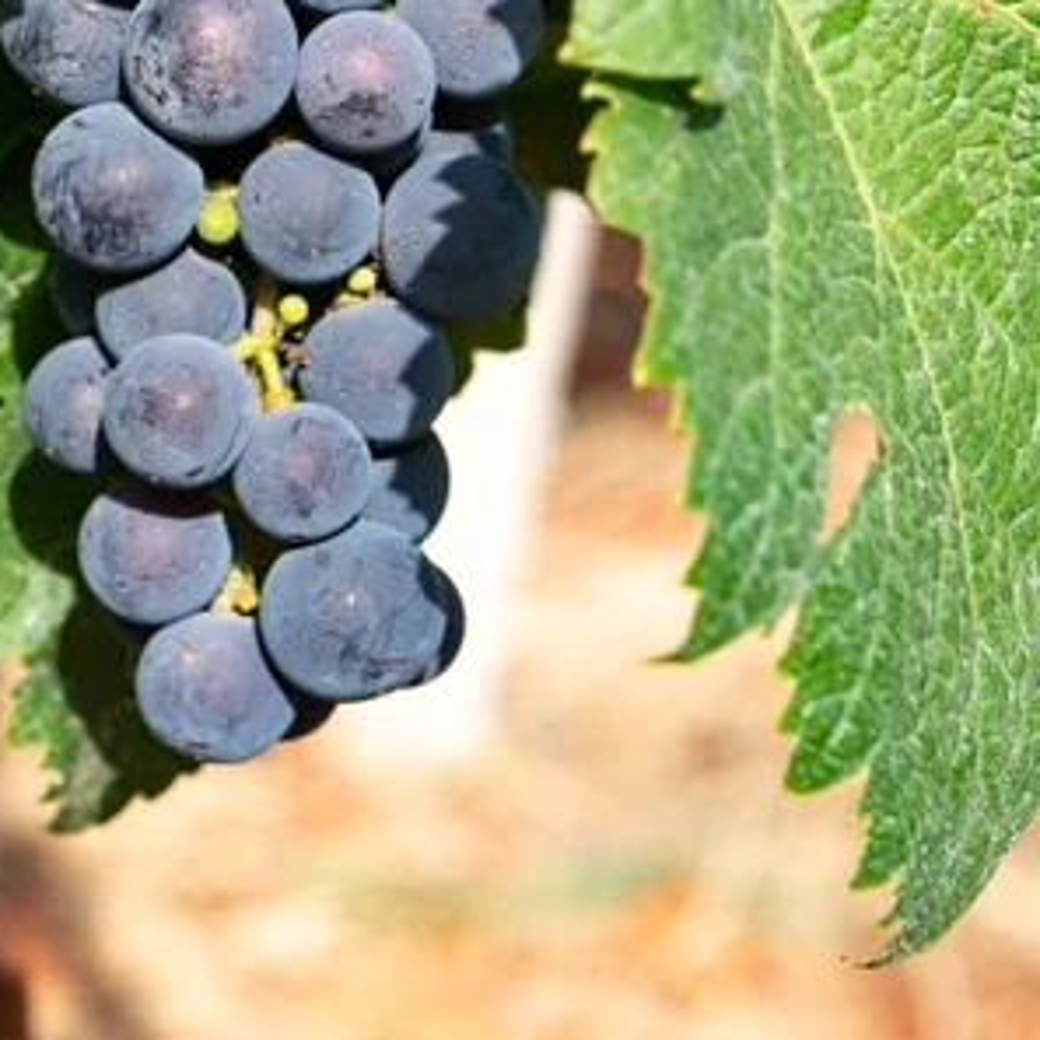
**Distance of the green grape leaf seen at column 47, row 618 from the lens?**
35.6 cm.

